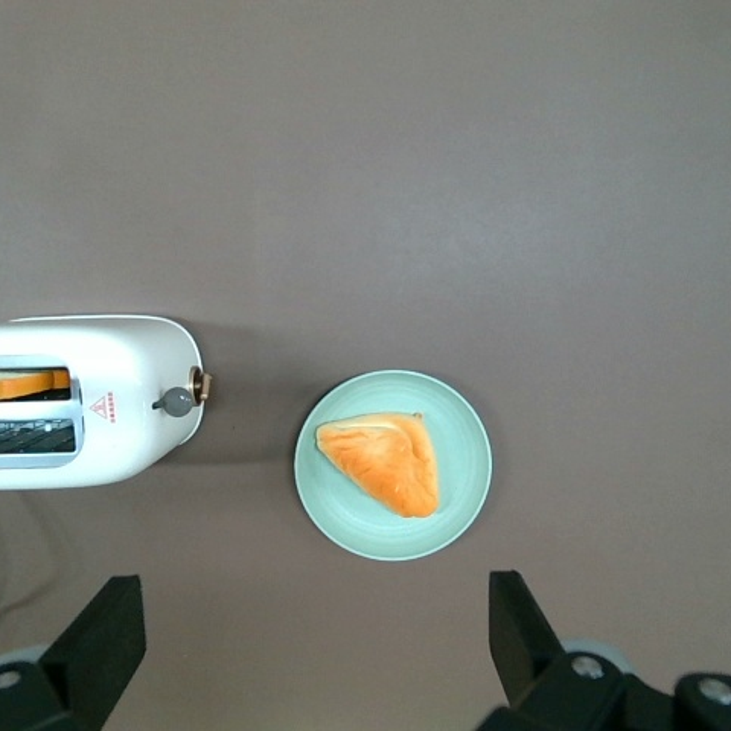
[INFO] lateral move to align with the toaster button at [175, 401]: left by 13.8 cm
[INFO] end effector to the toaster button at [175, 401] axial: 31.6 cm
